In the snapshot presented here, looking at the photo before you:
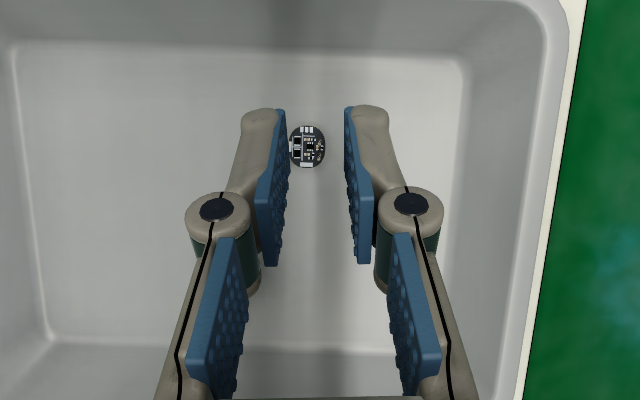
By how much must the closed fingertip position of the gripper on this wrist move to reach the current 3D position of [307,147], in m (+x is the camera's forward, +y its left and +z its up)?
(0.131, 0.006, 0.021)

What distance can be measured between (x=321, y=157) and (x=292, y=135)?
0.84 inches

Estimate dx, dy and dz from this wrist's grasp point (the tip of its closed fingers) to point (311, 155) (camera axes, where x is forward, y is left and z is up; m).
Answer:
(0.133, 0.004, 0.017)

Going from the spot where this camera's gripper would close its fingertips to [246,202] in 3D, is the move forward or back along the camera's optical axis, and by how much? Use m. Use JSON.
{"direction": "back", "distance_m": 0.031}

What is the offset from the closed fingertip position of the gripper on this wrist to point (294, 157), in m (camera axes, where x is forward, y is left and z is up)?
(0.133, 0.014, 0.015)

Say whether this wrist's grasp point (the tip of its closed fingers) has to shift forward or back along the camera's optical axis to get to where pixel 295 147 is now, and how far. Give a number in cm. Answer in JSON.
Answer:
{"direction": "forward", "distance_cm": 13.2}

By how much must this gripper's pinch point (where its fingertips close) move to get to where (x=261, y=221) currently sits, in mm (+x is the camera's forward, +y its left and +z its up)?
(-25, 13, -15)

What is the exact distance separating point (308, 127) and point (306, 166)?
23mm

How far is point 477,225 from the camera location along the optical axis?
264 mm

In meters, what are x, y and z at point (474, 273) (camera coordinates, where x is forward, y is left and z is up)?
(0.269, -0.092, -0.044)

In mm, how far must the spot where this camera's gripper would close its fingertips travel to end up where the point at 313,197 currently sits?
141

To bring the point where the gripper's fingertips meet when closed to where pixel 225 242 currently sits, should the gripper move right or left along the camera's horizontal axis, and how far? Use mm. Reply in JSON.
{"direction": "left", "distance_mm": 19}

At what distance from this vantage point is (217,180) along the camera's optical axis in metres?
0.28

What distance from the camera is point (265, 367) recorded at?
0.958 feet

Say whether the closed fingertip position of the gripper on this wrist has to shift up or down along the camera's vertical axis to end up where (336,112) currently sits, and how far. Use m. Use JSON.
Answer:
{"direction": "up", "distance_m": 0.041}

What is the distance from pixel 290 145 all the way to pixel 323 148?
20mm

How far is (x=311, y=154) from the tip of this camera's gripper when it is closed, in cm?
13.4

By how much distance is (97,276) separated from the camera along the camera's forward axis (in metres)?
0.29

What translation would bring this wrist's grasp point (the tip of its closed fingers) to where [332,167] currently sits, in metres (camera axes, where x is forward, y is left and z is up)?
(0.136, -0.009, 0.010)

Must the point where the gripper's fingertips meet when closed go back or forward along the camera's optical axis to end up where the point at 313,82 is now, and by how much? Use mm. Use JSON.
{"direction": "forward", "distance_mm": 125}
